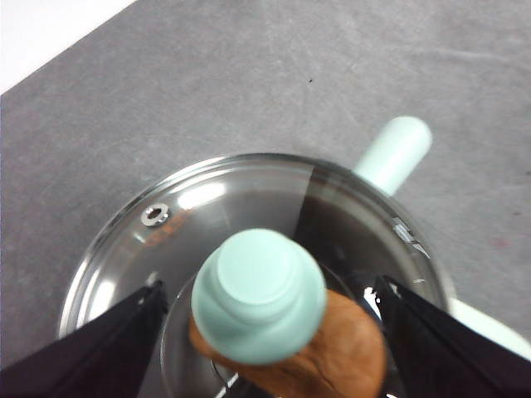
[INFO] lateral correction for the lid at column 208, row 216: left
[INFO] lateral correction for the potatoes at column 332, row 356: right
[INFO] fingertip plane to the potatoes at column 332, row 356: 0.9 centimeters
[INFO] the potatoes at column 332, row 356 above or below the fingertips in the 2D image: below
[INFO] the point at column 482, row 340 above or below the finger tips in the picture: below
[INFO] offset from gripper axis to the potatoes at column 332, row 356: 2.2 centimeters to the right and 3.6 centimeters down
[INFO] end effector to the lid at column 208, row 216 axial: 6.7 centimeters
